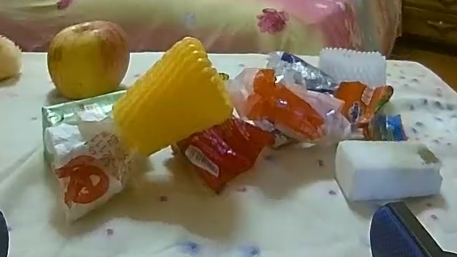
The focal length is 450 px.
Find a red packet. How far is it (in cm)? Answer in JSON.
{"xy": [221, 153], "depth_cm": 32.9}
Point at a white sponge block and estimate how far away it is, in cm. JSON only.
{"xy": [387, 178], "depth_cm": 29.6}
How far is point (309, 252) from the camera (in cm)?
26.4
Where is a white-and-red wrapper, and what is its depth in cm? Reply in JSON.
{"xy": [89, 175], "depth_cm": 27.5}
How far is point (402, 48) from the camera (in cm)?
229.7
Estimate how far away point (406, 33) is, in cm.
229.3
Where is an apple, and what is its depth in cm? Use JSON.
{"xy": [89, 57], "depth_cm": 44.4}
